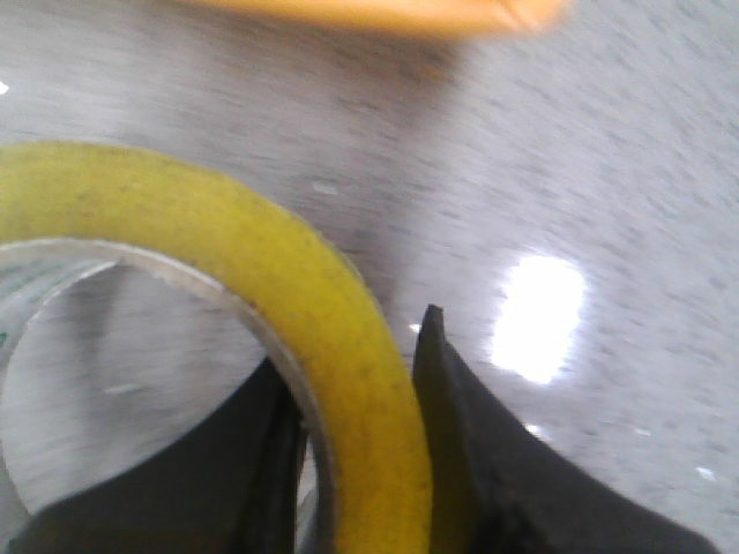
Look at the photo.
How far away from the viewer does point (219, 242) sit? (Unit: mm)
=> 88 mm
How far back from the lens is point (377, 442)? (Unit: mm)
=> 90 mm
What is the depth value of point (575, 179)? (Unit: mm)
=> 192 mm
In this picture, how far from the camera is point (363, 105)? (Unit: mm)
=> 202 mm
